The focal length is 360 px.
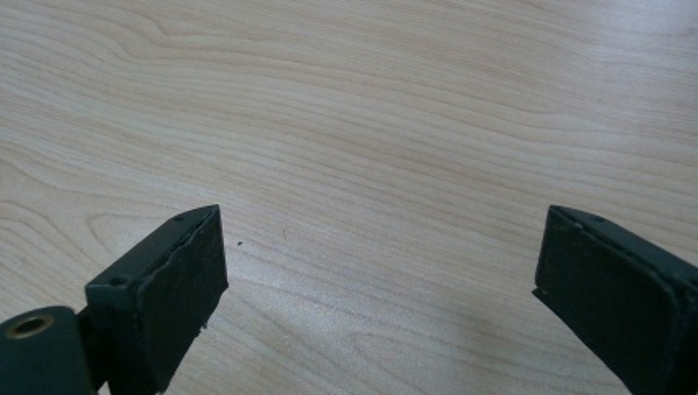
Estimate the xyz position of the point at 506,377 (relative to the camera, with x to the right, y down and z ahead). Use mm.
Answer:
(48, 56, 109)

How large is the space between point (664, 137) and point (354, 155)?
13.7 centimetres

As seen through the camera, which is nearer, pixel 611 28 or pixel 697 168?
pixel 697 168

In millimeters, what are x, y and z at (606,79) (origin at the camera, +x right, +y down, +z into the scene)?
(130, -59, 179)

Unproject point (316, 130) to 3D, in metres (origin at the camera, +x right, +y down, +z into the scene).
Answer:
(-0.015, -0.031, 0.167)

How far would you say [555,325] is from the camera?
117 millimetres

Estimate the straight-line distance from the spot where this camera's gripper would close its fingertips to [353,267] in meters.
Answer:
0.027

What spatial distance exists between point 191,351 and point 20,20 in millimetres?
254

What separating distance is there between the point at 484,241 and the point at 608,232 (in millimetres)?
60

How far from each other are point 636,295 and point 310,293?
9.1 cm

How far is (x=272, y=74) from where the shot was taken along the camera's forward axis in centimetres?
19.0

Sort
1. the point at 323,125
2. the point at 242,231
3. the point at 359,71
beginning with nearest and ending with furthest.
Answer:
the point at 242,231 → the point at 323,125 → the point at 359,71

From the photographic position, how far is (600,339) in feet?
0.249

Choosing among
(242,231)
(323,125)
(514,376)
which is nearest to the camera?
(514,376)

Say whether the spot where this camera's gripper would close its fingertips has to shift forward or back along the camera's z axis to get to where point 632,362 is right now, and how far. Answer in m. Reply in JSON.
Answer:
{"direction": "back", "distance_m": 0.044}

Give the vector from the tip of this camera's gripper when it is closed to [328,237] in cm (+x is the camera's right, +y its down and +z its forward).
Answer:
(-1.6, 0.9, 2.5)

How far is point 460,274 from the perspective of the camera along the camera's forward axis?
0.128m

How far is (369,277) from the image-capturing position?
0.420ft

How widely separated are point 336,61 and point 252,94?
4.9 cm

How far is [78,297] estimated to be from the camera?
12.8cm

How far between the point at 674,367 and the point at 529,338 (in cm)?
5.7

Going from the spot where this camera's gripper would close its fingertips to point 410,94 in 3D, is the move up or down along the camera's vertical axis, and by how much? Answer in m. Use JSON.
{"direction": "up", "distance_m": 0.058}

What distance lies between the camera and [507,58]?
19.0 centimetres

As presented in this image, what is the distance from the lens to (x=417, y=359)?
11.3 centimetres

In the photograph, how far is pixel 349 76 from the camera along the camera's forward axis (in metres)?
0.187

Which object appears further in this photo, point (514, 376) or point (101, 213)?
point (101, 213)

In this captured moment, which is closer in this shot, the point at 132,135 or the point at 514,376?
the point at 514,376
